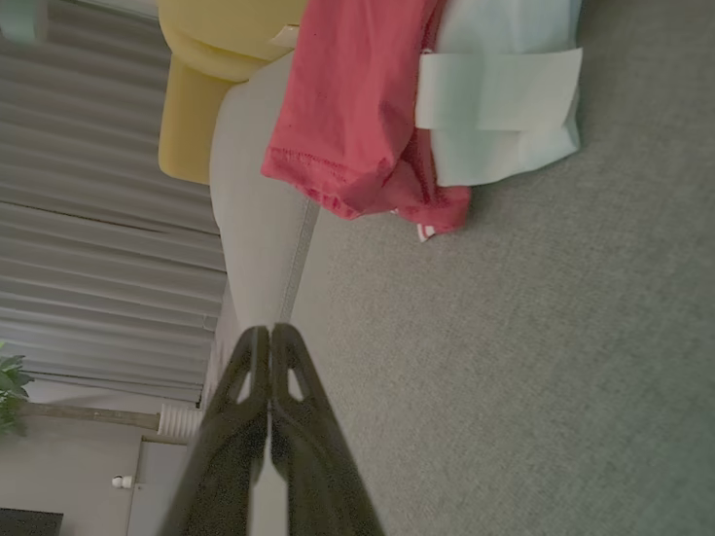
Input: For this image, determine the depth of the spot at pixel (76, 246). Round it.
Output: Approx. 139 inches
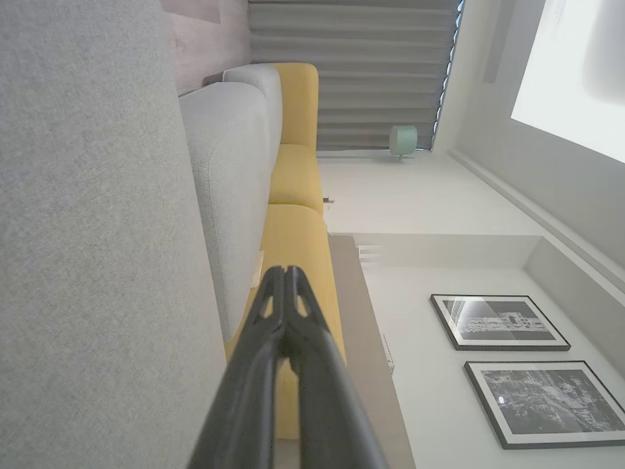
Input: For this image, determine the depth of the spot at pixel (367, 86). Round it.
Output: Approx. 141 inches
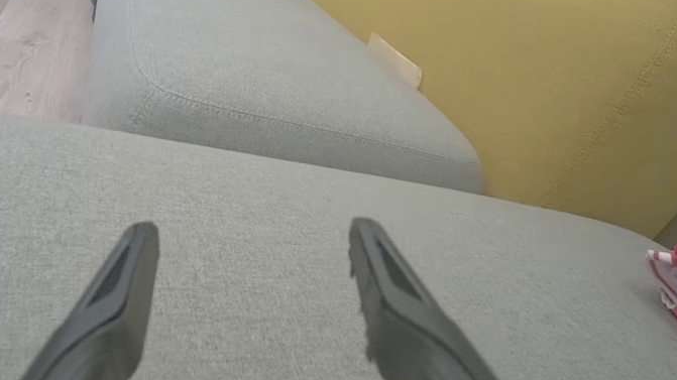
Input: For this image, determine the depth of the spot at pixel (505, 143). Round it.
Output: Approx. 33 inches
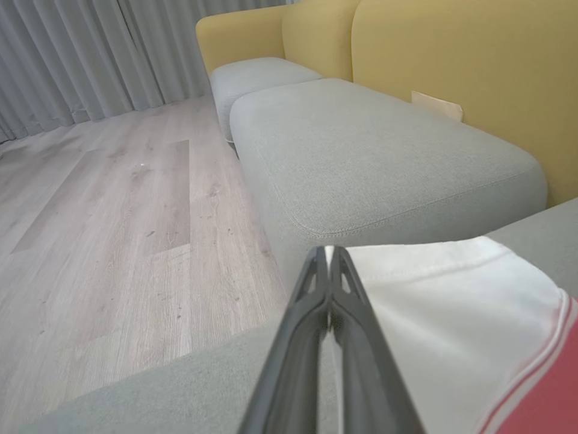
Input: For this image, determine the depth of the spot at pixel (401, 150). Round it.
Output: Approx. 24 inches
